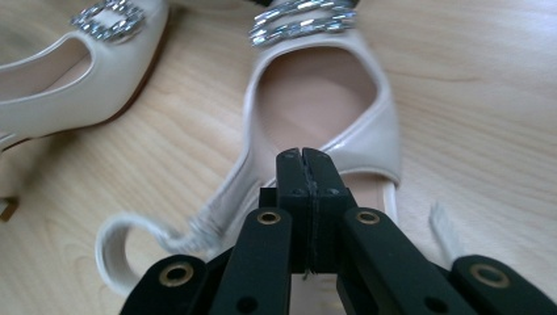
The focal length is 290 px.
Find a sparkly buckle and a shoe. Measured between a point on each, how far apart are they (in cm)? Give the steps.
Sparkly buckle: pixel (117, 33), depth ≈ 19.6 cm
Shoe: pixel (68, 88), depth ≈ 18.4 cm
Difference across the image ≈ 4.8 cm
Depth difference = 19.6 - 18.4 = 1.2 cm
Total distance = √(difference across the image² + depth difference²) = √(4.8² + 1.2²) = 4.9 cm
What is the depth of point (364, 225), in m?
0.070
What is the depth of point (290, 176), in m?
0.091
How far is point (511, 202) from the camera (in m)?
0.133
